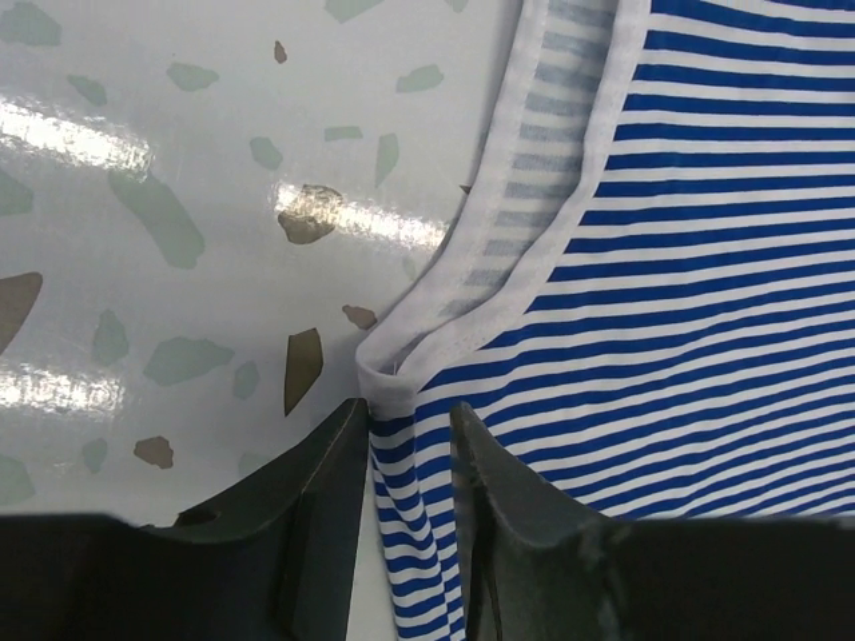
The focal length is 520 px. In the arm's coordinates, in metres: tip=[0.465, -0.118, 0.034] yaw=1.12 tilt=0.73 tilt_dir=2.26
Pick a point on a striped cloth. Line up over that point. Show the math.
Striped cloth: pixel (660, 357)
Where the gripper would land: (397, 400)
Offset right in the picture ≈ 0.111 m
Offset up in the picture ≈ 0.002 m
Picture right, in the arm's axes = (cos(yaw), sin(yaw)) = (cos(1.12), sin(1.12)) = (0.436, 0.900)
Picture up, in the arm's axes = (-sin(yaw), cos(yaw)) = (-0.900, 0.436)
Move = offset right × picture right + offset up × picture up = 0.111 × (0.436, 0.900) + 0.002 × (-0.900, 0.436) = (0.047, 0.101) m
New position = tip + move = (0.465, -0.118) + (0.047, 0.101) = (0.512, -0.017) m
Distance to move = √(0.047² + 0.101²) = 0.111 m
Lined up already (within 0.02 m)? 0.111 ≥ 0.02, so no
